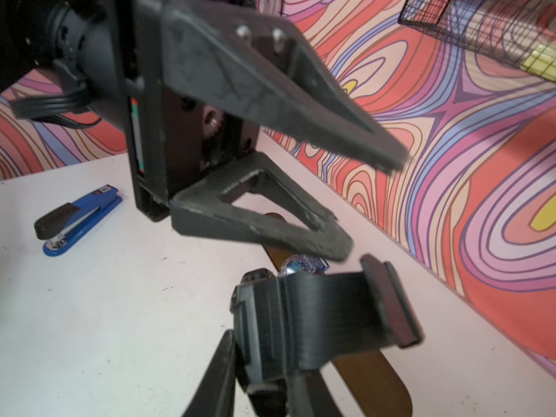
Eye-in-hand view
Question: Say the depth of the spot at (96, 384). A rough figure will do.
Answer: 28 cm.

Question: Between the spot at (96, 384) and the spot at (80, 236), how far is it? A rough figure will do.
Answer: 24 cm.

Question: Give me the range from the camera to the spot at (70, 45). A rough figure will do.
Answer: 10 cm.

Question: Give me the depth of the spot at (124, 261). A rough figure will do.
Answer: 39 cm.

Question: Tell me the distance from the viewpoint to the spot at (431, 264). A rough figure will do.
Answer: 59 cm.

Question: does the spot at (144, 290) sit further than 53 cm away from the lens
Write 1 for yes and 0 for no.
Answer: 0

